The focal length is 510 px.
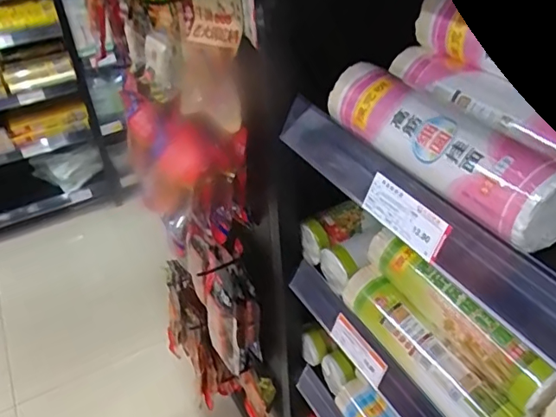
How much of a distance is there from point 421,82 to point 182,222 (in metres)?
0.37

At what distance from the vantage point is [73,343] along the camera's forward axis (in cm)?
168.8

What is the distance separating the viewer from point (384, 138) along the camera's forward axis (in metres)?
0.46

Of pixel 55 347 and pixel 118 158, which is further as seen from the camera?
pixel 118 158

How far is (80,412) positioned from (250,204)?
45.24 inches

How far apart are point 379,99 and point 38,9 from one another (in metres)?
1.49

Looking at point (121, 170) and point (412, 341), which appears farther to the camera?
point (121, 170)

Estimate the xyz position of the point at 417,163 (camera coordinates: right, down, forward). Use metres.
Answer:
(0.117, -0.037, 0.434)

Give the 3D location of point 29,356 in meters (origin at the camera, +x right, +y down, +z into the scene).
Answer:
(-0.781, 0.464, 1.585)

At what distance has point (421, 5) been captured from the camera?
519 millimetres

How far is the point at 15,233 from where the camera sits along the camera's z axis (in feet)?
6.65

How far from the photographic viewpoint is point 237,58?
0.60 meters

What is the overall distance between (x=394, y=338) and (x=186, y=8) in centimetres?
46.4

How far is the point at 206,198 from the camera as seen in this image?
0.71m

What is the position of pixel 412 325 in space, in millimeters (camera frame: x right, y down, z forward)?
(147, 129, 568)

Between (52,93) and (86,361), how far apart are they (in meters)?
0.91

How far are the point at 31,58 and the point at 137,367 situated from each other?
1.11 meters

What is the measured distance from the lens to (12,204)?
1978 mm

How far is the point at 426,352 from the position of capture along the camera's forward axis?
21.73 inches

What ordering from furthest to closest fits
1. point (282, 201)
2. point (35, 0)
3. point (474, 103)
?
point (35, 0), point (282, 201), point (474, 103)

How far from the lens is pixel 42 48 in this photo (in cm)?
169.7

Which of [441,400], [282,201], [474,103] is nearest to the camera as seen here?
[474,103]

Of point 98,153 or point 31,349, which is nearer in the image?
point 31,349
